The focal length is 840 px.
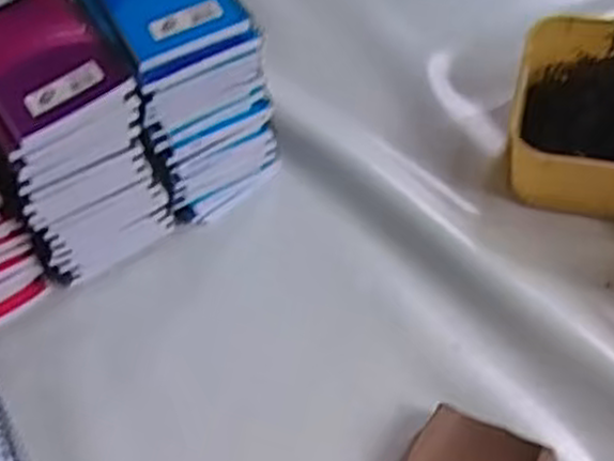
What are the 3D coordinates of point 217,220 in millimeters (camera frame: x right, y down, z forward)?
(-74, -8, 699)

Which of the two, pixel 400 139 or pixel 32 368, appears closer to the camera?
pixel 32 368

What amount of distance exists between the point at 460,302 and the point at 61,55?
1.092 feet

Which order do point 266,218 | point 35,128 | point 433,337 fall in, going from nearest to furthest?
1. point 35,128
2. point 433,337
3. point 266,218

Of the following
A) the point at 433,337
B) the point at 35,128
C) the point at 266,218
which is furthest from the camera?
the point at 266,218

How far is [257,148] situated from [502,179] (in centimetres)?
20.5

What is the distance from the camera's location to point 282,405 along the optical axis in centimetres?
59.0

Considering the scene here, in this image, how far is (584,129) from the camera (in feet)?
2.304

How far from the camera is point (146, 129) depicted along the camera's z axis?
0.619m

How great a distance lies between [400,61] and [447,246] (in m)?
0.243

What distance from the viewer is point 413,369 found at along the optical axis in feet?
1.958

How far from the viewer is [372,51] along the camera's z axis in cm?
83.5

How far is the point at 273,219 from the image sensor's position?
2.276ft

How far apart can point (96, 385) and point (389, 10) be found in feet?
1.600

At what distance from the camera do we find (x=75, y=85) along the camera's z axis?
1.824 feet

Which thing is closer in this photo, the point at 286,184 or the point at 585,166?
the point at 585,166

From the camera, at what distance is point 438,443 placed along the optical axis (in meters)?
0.543

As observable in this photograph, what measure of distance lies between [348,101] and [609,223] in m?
0.260

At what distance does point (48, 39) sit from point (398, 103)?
328mm

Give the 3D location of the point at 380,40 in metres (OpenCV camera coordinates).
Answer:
(0.073, -0.188, 0.844)

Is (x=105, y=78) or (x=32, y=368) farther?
(x=32, y=368)

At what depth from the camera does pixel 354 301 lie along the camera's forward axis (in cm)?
63.3

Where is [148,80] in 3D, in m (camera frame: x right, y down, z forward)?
(-0.109, -0.103, 0.581)
